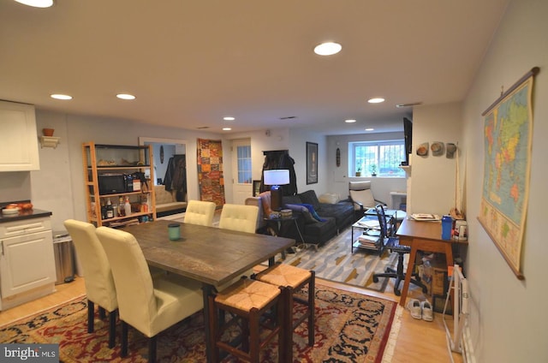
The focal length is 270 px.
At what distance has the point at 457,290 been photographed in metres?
1.84

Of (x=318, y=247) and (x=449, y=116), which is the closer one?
(x=449, y=116)

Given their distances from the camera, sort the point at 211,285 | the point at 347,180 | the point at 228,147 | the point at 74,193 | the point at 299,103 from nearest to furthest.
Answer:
the point at 211,285, the point at 299,103, the point at 74,193, the point at 228,147, the point at 347,180

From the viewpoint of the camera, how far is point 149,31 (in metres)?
1.37

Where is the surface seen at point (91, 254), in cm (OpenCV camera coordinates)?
(-142, 57, 208)

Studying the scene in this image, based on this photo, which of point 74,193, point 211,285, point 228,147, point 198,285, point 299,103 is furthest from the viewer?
point 228,147

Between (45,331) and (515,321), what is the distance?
10.9 ft

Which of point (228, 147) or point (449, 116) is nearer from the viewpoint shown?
point (449, 116)

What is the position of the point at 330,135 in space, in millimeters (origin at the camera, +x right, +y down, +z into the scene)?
(1575, -1267, 7406)

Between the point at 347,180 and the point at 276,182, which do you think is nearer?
the point at 276,182

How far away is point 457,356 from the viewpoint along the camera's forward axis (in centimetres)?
198

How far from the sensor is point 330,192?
7.52m

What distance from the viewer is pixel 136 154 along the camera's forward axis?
4410mm

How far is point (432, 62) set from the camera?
6.20ft

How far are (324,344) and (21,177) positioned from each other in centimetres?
380

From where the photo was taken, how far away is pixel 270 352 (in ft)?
6.70

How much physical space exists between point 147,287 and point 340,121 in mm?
3988

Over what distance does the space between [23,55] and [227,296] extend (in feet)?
6.44

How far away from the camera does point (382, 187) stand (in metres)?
6.87

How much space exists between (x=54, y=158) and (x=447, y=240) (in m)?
4.62

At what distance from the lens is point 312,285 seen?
2.10 metres

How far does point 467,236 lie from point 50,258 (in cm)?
436

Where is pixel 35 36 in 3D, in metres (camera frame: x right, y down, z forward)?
(-1.25, -0.76, 1.41)
